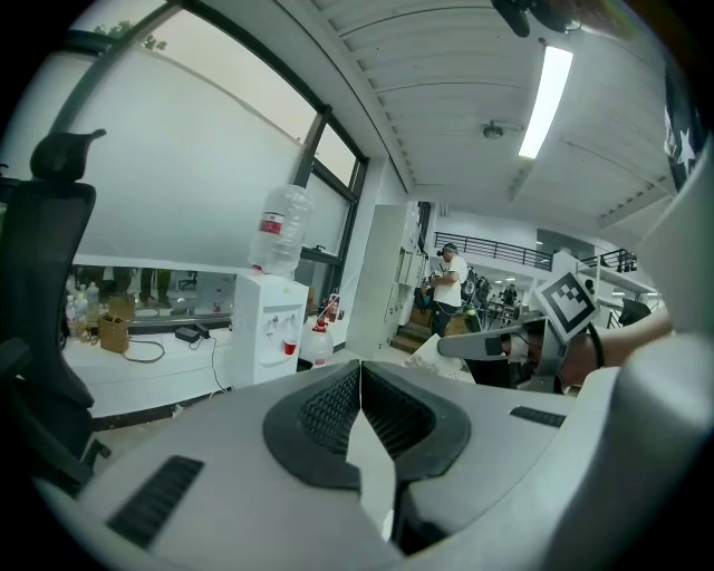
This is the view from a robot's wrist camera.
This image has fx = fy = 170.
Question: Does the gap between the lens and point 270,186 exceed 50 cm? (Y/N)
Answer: Y

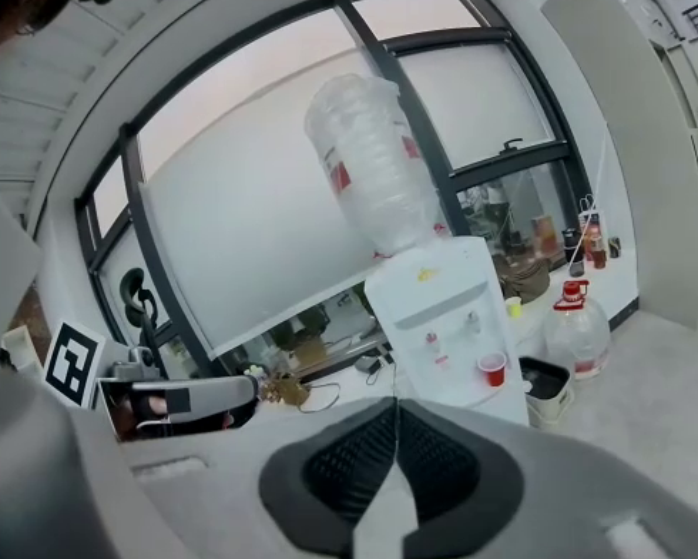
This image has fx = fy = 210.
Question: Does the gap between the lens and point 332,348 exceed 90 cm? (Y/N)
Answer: Y

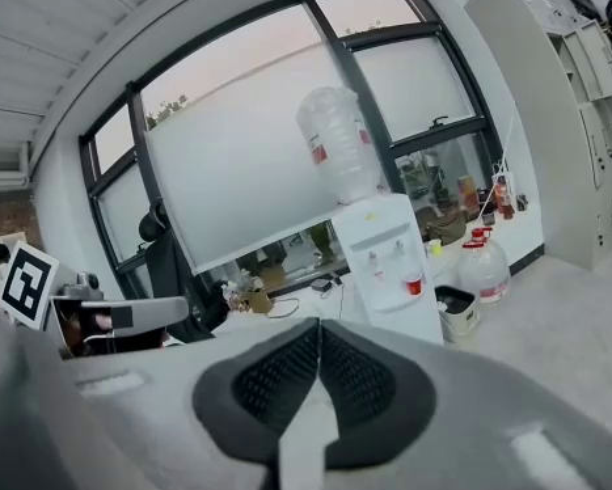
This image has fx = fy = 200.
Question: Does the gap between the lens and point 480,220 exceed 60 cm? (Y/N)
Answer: Y

